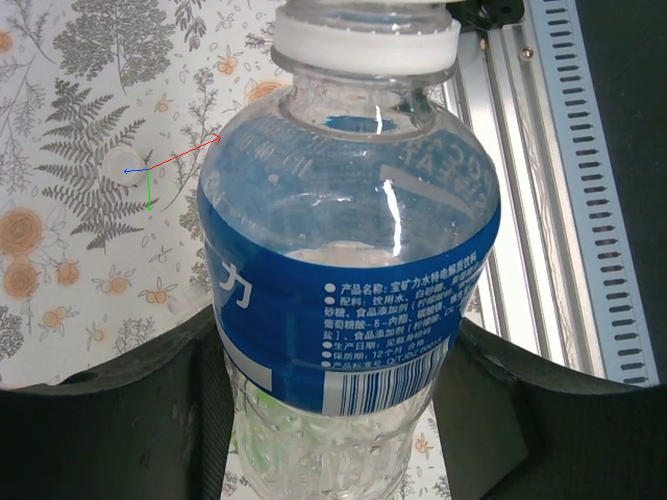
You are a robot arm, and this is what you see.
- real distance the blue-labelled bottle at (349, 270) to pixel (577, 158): 35.4 cm.
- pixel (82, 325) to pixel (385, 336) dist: 33.4 cm.
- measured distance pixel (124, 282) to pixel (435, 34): 33.2 cm.
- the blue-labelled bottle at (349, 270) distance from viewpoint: 6.5 cm.
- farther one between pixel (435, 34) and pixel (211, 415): Pixel (211, 415).
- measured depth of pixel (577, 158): 34.1 cm.
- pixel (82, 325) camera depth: 32.8 cm.
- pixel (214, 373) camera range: 11.1 cm.
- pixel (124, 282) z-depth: 33.2 cm.
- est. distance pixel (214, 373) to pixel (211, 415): 1.1 cm.
